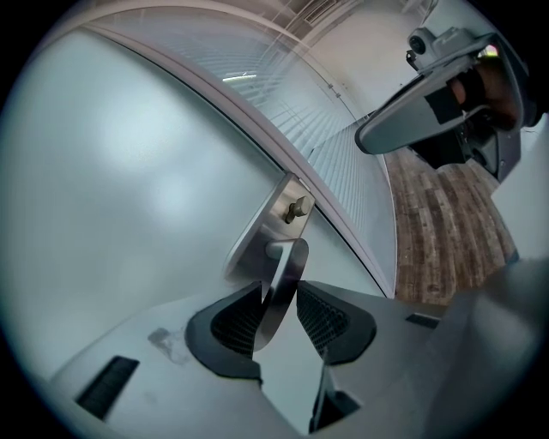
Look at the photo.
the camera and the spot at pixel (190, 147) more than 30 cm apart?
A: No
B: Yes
A

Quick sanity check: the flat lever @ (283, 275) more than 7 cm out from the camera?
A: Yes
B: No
A

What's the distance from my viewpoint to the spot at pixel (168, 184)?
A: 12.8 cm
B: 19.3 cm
A

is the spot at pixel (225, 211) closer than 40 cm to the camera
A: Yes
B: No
A

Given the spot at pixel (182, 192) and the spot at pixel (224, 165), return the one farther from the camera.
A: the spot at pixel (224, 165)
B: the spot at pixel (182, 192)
A

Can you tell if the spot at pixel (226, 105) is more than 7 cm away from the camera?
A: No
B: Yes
B

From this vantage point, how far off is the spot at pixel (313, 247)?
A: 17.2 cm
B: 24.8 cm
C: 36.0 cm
B

